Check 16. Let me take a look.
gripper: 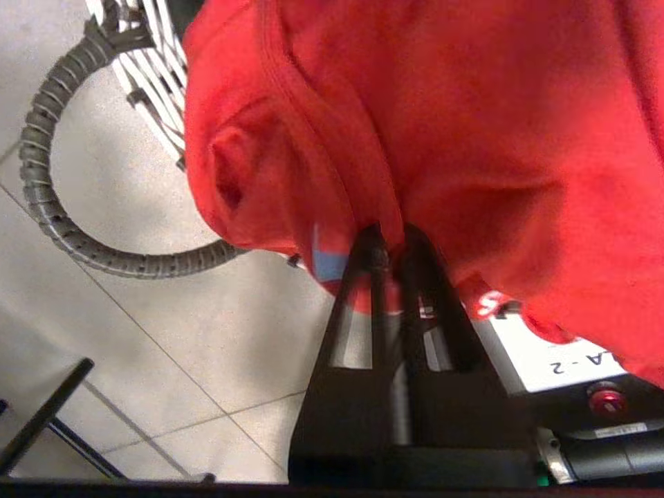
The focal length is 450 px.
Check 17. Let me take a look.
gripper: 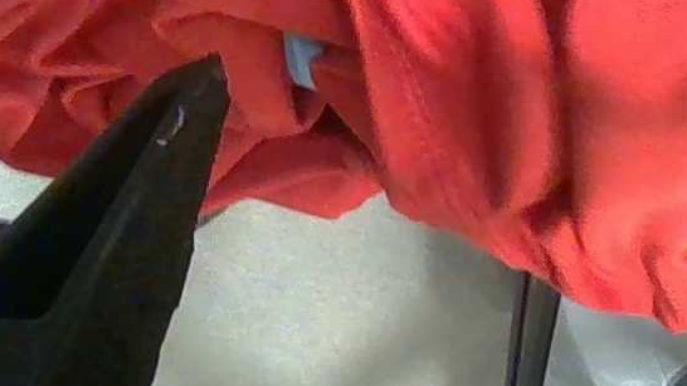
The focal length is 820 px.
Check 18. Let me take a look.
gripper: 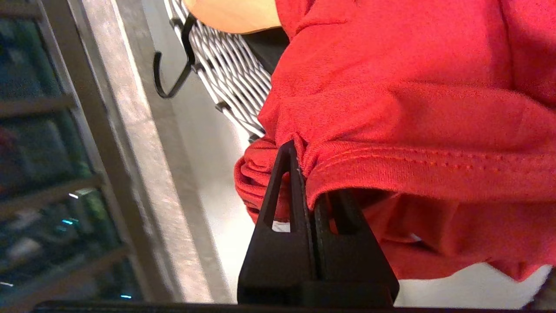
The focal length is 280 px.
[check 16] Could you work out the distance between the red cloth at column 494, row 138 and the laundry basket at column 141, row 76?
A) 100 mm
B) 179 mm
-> B
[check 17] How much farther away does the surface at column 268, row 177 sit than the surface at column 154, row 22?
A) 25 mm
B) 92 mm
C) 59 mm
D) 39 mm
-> D
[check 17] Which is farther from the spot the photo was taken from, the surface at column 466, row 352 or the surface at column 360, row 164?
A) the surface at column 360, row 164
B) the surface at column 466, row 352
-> B
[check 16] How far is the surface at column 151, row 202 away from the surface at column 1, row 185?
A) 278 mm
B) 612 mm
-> A
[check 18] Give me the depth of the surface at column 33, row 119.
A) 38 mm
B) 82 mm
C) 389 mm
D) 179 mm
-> C
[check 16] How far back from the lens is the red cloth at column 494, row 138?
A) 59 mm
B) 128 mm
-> B
